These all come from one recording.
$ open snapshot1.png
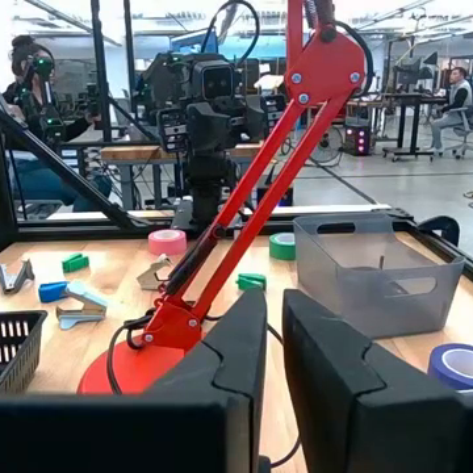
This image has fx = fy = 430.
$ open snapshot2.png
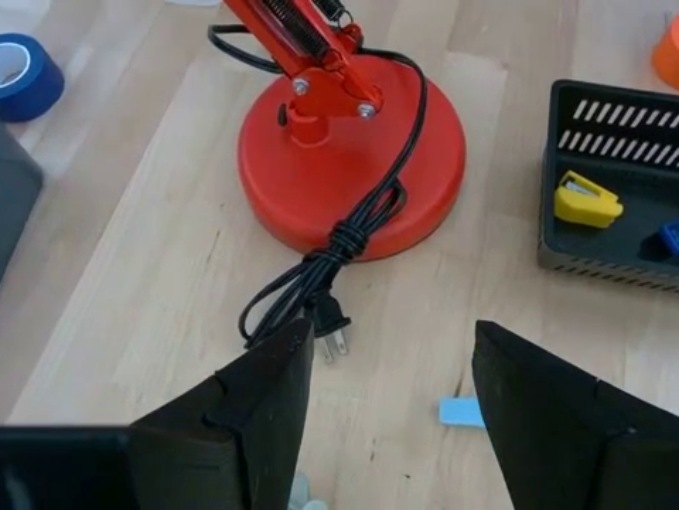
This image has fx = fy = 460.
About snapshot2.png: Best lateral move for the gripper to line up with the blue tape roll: left.
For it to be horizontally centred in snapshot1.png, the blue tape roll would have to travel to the left.
